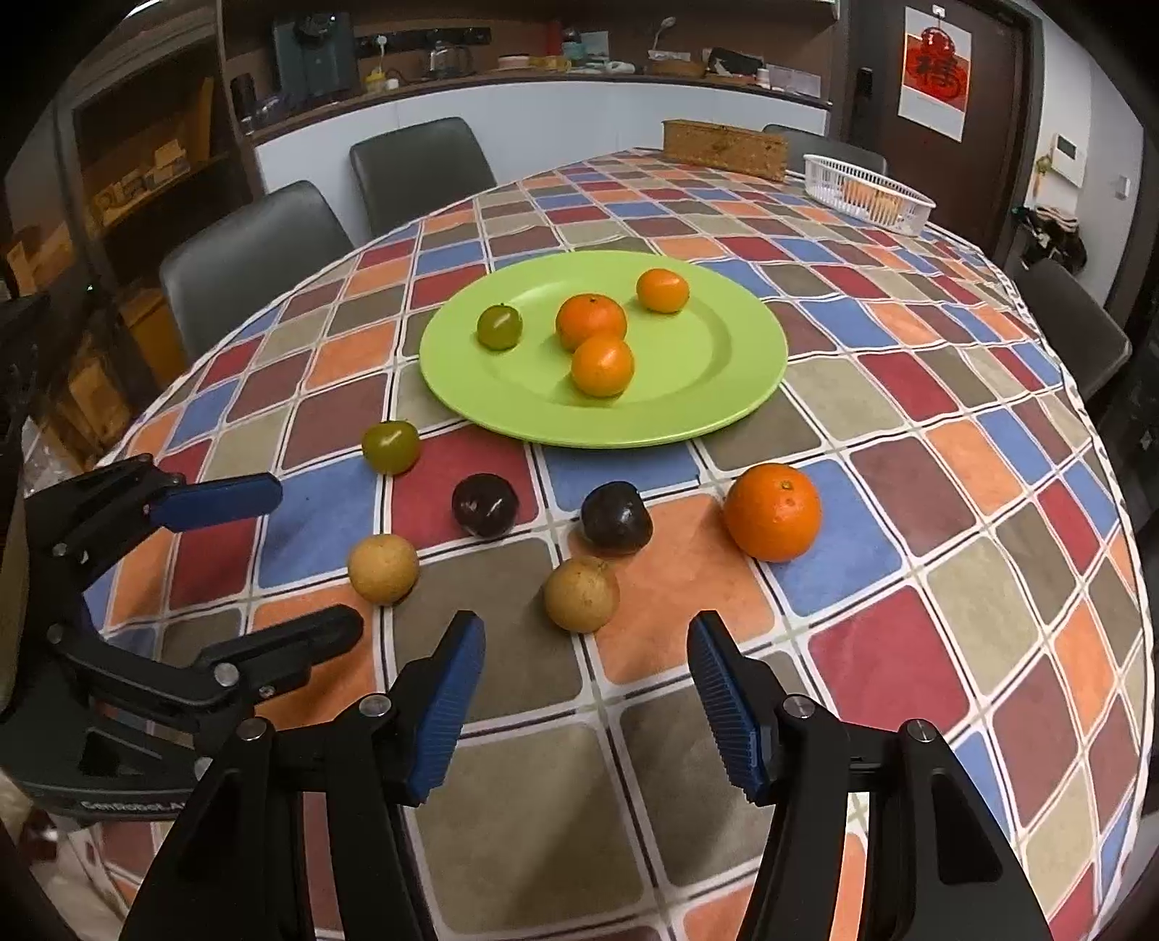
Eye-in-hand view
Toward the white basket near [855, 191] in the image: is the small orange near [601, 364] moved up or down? up
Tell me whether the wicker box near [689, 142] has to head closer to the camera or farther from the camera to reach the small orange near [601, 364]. closer
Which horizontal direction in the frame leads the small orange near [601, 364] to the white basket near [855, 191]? right
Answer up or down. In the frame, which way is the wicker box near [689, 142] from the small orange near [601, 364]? up
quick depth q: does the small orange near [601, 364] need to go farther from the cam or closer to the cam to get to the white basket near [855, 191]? farther
